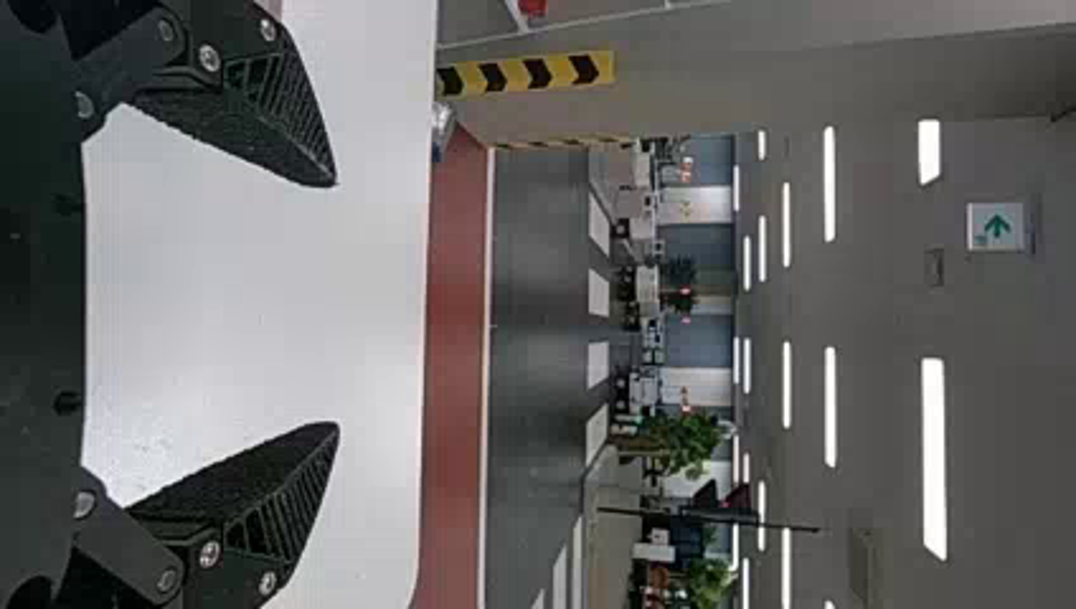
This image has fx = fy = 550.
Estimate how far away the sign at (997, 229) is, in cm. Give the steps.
Physical span ≈ 21.8 cm
Edge pixels: (997, 204), (997, 249)
Span in the image = 249 - 204 = 45 px
Depth = focal length × physical span / span in the image = 550 × 21.8 / 45 = 266.4 cm
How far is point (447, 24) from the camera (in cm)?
227.8
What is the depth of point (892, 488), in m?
4.246
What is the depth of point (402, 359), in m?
0.508
